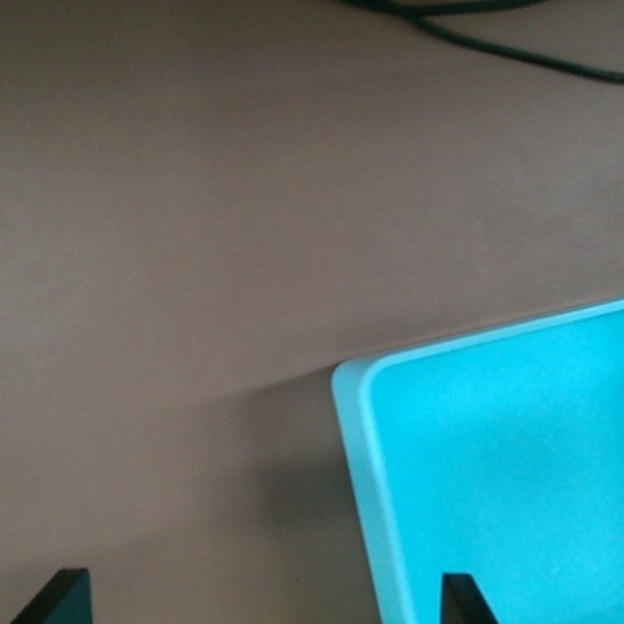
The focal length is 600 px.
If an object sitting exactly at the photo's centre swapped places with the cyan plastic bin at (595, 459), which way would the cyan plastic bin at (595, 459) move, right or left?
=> Left.
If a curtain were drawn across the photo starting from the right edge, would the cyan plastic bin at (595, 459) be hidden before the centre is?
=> Yes.
